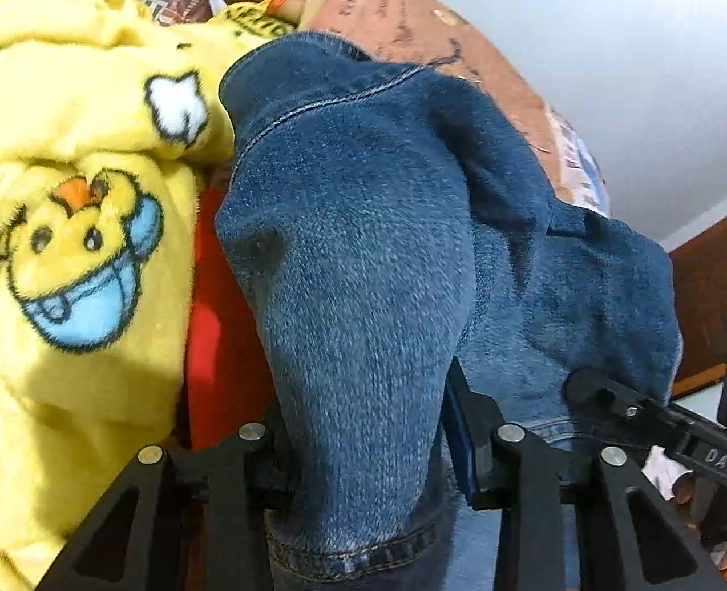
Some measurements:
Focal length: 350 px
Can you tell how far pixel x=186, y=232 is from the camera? 14.8 cm
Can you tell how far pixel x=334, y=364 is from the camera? 8.5 cm
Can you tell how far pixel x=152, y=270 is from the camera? 11.9 cm
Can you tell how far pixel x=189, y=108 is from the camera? 13.8 cm
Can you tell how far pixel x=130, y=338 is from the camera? 11.0 cm
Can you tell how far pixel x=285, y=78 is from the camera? 12.0 cm
